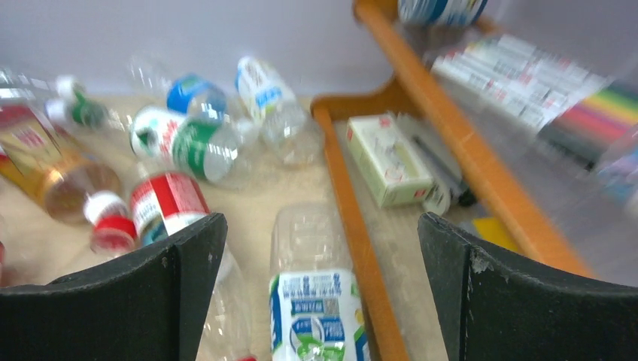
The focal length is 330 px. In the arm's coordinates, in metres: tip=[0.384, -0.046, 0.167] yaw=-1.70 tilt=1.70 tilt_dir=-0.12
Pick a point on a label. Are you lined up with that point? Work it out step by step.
Label: pixel (317, 327)
Going straight down, the gripper lands at: (314, 308)
Error right in the image ≈ 0.002 m
Error up in the image ≈ -0.012 m
Image right, in the arm's axes = (cos(yaw), sin(yaw)) = (cos(-1.70), sin(-1.70)) = (-0.129, -0.992)
Image up, in the arm's axes = (-sin(yaw), cos(yaw)) = (0.992, -0.129)
Move = error right · image right + error up · image up = 0.002 · (-0.129, -0.992) + (-0.012) · (0.992, -0.129) = (-0.012, 0.000) m
Target = tip + move = (0.384, -0.046) + (-0.012, 0.000) = (0.372, -0.046) m
Length of the move = √((-0.012)² + 0.000²) = 0.012 m
Lined up (within 0.02 m)? 0.012 < 0.02, so yes
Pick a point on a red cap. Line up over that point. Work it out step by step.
Red cap: pixel (113, 236)
Going straight down, the gripper lands at: (314, 308)
Error right in the image ≈ -0.169 m
Error up in the image ≈ 0.068 m
Image right, in the arm's axes = (cos(yaw), sin(yaw)) = (cos(-1.70), sin(-1.70)) = (-0.129, -0.992)
Image up, in the arm's axes = (-sin(yaw), cos(yaw)) = (0.992, -0.129)
Move = error right · image right + error up · image up = -0.169 · (-0.129, -0.992) + 0.068 · (0.992, -0.129) = (0.089, 0.159) m
Target = tip + move = (0.384, -0.046) + (0.089, 0.159) = (0.473, 0.113) m
Length of the move = √(0.089² + 0.159²) = 0.182 m
Lined up before moving (within 0.02 m)? 0.182 ≥ 0.02, so no
